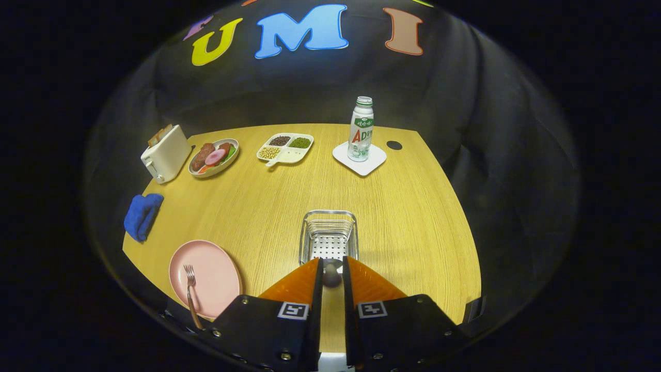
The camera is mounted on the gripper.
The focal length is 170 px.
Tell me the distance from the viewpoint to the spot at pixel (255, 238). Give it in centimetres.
28.4 centimetres.
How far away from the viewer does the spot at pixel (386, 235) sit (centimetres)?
29.2 centimetres.
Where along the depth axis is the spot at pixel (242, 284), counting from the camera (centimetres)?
21.6 centimetres.
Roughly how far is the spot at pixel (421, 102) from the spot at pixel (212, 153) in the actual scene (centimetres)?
78.3 centimetres.
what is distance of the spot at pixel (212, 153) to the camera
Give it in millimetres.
435 millimetres.
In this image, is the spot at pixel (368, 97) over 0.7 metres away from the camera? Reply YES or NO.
NO.
